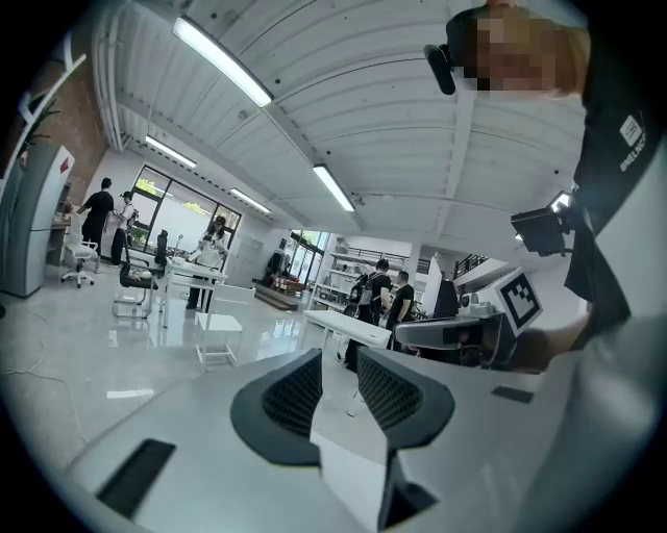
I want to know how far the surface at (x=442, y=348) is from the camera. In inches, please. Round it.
The camera is 6 inches from the surface at (x=442, y=348).
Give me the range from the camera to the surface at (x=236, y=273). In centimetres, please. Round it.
Roughly 449 centimetres.
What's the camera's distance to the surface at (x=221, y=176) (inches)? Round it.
Depth: 117 inches.
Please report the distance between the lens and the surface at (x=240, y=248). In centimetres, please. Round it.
It's roughly 449 centimetres from the lens.
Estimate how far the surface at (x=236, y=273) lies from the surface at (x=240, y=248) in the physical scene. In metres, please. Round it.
Somewhere around 0.80 metres.
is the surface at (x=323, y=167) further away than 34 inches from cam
Yes.
